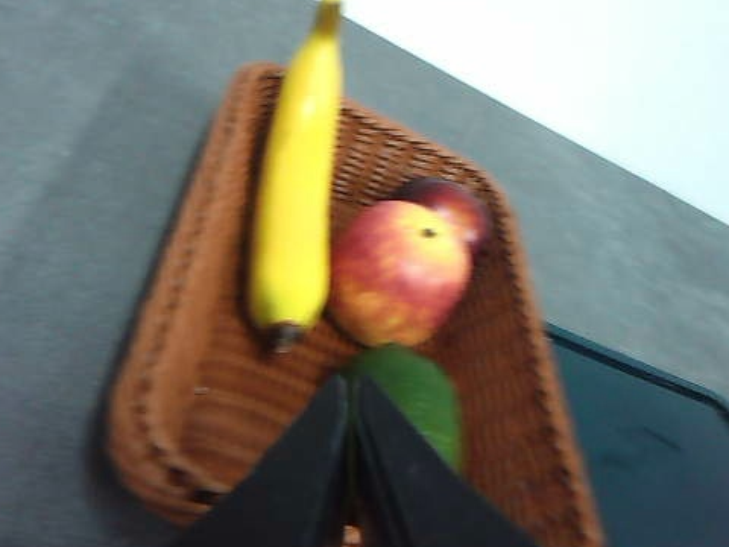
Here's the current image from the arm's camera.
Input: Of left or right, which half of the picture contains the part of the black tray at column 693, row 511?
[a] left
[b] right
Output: b
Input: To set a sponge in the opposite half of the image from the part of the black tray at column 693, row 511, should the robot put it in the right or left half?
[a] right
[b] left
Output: b
